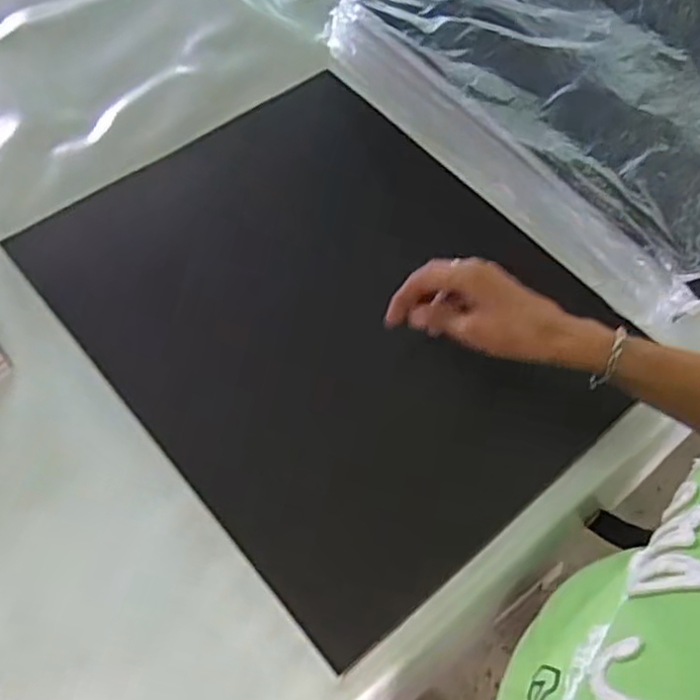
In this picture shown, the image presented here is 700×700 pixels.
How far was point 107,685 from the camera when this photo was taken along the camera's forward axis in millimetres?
530

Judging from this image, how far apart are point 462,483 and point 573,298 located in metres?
0.206

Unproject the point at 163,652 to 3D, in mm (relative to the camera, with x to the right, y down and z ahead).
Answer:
(-131, 220, 537)

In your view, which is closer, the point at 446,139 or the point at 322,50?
the point at 446,139

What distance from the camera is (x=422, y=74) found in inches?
29.45

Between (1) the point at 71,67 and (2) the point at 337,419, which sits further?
(1) the point at 71,67

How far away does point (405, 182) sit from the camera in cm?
75.1

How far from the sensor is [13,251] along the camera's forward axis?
2.427ft

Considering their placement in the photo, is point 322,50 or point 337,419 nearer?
point 337,419

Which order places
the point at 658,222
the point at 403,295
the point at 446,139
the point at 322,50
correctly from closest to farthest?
the point at 403,295
the point at 658,222
the point at 446,139
the point at 322,50

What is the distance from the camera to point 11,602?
0.565 m

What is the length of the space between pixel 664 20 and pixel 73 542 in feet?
2.617

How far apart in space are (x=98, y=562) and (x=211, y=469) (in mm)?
108

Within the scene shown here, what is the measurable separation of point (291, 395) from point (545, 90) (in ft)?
1.357

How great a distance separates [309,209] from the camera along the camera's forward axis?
0.799 meters

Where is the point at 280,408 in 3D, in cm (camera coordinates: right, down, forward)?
(-5.7, 5.2, 63.4)

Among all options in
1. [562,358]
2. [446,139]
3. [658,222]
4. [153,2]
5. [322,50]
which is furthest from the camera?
[153,2]

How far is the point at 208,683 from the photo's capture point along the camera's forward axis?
0.515 meters

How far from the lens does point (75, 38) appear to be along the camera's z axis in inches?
37.95

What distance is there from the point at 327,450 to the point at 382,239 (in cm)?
26.0

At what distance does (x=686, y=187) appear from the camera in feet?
2.105

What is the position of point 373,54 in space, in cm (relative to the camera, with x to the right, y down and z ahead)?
(3.0, -32.4, 78.6)

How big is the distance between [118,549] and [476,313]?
333 millimetres
